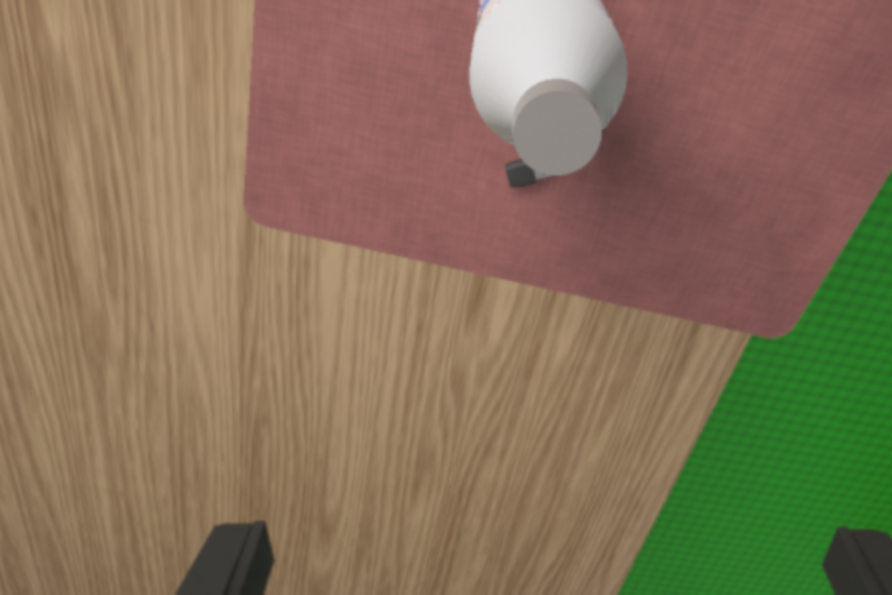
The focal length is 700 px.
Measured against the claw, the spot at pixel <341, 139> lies left.
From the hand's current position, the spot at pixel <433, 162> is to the left.
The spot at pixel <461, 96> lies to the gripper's left.
